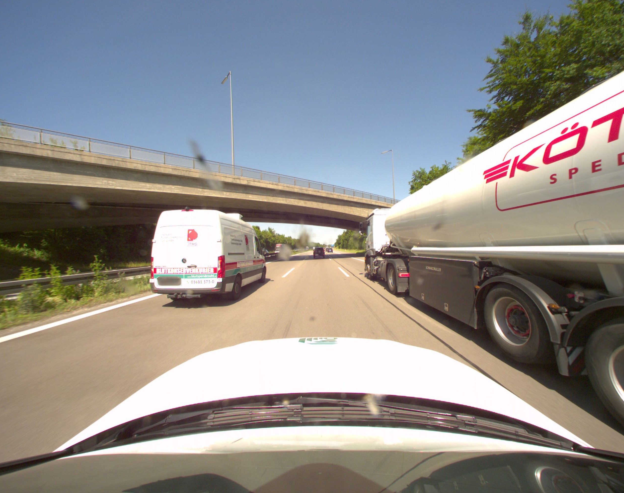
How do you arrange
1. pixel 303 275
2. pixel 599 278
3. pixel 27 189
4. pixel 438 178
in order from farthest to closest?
pixel 27 189, pixel 303 275, pixel 438 178, pixel 599 278

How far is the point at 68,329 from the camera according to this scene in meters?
4.74

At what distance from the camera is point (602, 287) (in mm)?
2710

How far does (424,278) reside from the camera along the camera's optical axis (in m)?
5.77

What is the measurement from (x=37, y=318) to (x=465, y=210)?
9.12 m

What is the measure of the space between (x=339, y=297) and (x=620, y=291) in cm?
532

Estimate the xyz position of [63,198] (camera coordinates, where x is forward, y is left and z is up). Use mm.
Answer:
(17719, 18126, 3433)

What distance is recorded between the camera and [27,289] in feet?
20.9

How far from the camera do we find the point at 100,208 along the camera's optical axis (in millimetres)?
23735

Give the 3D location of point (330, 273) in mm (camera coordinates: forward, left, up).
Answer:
(14430, -1138, -1595)

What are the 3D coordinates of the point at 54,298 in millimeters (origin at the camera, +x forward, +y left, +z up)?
(6600, 6992, -1385)

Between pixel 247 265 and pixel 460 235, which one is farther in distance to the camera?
pixel 247 265

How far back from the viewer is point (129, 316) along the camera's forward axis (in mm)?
5792

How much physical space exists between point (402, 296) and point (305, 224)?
1554 inches

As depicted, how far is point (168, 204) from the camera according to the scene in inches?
889

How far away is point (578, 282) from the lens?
2661mm

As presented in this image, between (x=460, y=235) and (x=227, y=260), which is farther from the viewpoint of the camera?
(x=227, y=260)

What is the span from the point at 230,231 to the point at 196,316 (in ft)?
8.70

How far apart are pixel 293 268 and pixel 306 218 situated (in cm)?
2351

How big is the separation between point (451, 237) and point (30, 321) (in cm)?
910

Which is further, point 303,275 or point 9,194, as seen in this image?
point 9,194

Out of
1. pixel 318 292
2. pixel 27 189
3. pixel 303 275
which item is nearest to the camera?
pixel 318 292

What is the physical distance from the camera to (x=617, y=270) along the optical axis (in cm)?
219
